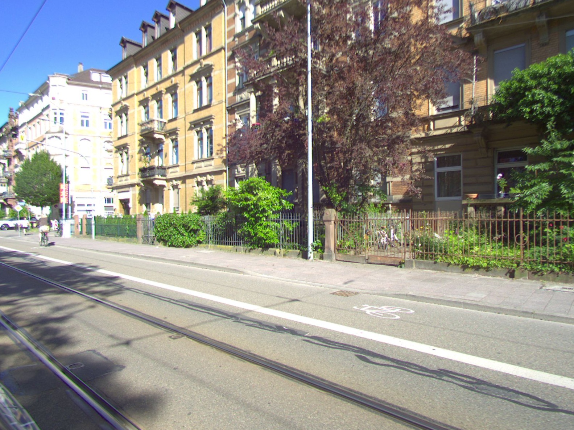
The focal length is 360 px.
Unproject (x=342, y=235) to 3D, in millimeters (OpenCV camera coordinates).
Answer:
(1793, 640, 11772)

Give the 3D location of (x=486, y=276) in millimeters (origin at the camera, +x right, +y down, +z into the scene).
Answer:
(4350, 1305, 7945)

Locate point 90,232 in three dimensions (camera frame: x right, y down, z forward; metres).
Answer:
(-13.51, 1.13, 24.83)

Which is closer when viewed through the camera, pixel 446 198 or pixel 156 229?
pixel 446 198

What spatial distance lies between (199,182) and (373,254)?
17.3 meters

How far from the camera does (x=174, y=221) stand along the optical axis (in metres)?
16.6

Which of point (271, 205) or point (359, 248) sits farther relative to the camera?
point (271, 205)

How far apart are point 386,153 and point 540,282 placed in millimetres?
5786

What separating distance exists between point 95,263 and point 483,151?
14378 mm

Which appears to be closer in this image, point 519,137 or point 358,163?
point 358,163

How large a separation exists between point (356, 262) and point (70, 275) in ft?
25.3

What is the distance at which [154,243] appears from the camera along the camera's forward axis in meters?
18.1

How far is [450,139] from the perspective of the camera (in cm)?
1445

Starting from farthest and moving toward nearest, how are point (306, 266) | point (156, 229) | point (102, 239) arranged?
1. point (102, 239)
2. point (156, 229)
3. point (306, 266)

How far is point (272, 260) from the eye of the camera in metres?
11.5

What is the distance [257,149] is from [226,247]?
13.0 feet

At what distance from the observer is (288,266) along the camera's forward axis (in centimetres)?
1025

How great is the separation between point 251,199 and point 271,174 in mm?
8067

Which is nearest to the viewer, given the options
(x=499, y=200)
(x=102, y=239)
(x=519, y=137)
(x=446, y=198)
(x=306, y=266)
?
(x=306, y=266)

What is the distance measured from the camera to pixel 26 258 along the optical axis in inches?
542

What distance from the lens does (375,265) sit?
9838 millimetres

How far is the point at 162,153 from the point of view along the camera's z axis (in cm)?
3065

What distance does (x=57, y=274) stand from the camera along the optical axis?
9.58 m
